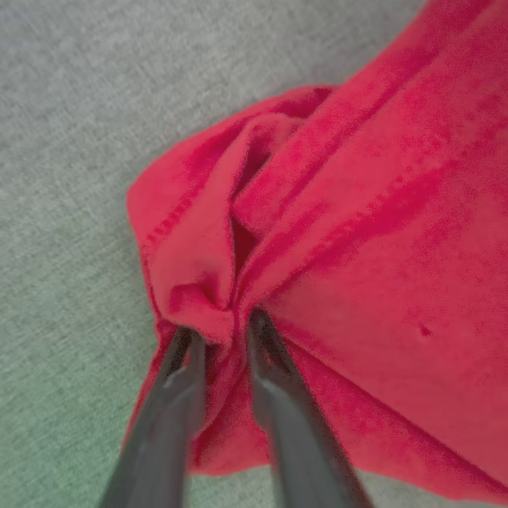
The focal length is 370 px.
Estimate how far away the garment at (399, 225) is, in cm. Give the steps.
Physical size ~ 11.6 cm
Opposite edges: (399, 36), (399, 478)
Apparent size = 478 - 36 = 442 px
Distance from the camera = focal length * physical size / apparent size = 370 * 11.6 / 442 = 9.7 cm
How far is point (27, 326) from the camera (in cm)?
9.5
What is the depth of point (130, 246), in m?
0.095
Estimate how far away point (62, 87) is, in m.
0.092
